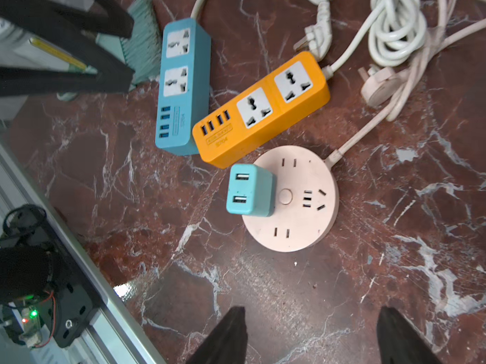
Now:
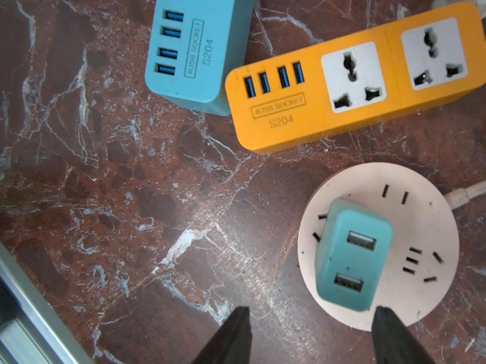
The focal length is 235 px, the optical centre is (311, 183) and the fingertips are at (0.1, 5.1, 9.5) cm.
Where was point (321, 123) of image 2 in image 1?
[242, 136]
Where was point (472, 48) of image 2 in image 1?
[312, 72]
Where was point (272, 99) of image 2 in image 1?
[215, 132]
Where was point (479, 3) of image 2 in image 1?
[312, 49]
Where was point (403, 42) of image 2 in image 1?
[276, 82]
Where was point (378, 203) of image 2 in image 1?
[280, 170]
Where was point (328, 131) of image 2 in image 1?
[250, 140]
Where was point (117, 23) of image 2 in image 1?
[145, 123]
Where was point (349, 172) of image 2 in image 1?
[260, 158]
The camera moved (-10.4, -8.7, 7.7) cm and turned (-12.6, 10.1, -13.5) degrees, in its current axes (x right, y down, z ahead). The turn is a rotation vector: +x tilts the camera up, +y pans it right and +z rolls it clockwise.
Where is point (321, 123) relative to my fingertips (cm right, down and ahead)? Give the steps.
Match in image 1: (242, 136)
Lens distortion: small
With the camera's turn undone = (242, 136) rotated by (12.6, -10.1, 13.5) degrees = (208, 50)
Disparity in x = 208 - 321 = -113 px
Pixels from centre = 208 - 311 = -103 px
Depth = (focal length × move right - pixels from centre × move ahead) / disparity = (235 × (-10.4) - (-103) × 7.7) / (-113) = (-2444 - (-793.1)) / (-113) = -1650.9 / (-113) = 14.6 cm
Right of the camera ≈ 0.6 cm
Down from the camera ≈ -3.4 cm
From the fingertips = (right, down, depth) - fingertips = (0.6, -3.4, 14.6) - (0.1, 5.1, 9.5) = (0.5, -8.5, 5.1) cm
If I closed now, would that point be between the fingertips? no
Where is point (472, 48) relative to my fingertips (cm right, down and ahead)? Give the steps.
Match in image 1: (312, 72)
Lens distortion: small
With the camera's turn undone = (312, 72) rotated by (12.6, -10.1, 13.5) degrees = (304, -1)
Disparity in x = 304 - 472 = -168 px
Pixels from centre = 304 - 311 = -7 px
Depth = (focal length × move right - pixels from centre × move ahead) / disparity = (235 × (-10.4) - (-7) × 7.7) / (-168) = (-2444 - (-53.9)) / (-168) = -2390.1 / (-168) = 14.2 cm
Right of the camera ≈ 9.8 cm
Down from the camera ≈ -7.6 cm
From the fingertips = (right, down, depth) - fingertips = (9.8, -7.6, 14.2) - (0.1, 5.1, 9.5) = (9.7, -12.7, 4.7) cm
If I closed now, would that point be between the fingertips? no
